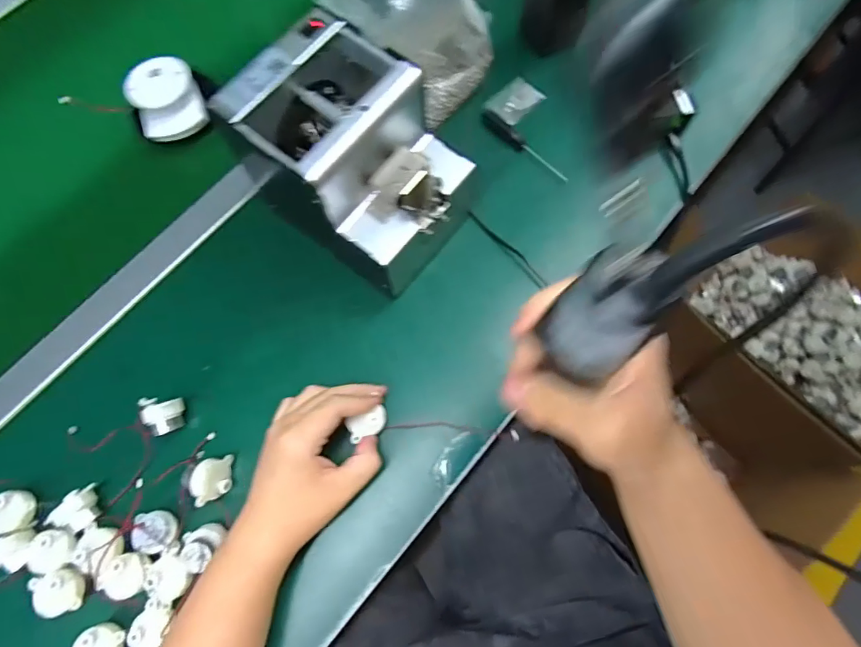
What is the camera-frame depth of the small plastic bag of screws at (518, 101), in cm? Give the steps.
Opposite edges: (483, 108), (546, 97)
Actual size parallel to the image plane ≈ 7.0 cm
Size in the image = √((546 - 483)² + (108 - 97)²) = 64 px
Focal length ≈ 470 px
Distance = focal length · actual size / size in the image = 470 · 7.0 / 64 = 51.4 cm
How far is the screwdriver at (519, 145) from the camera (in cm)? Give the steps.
Opposite edges: (482, 111), (564, 182)
Actual size parallel to the image plane ≈ 11.3 cm
Size in the image = √((564 - 482)² + (182 - 111)²) = 108 px
Distance = focal length · actual size / size in the image = 470 · 11.3 / 108 = 49.2 cm
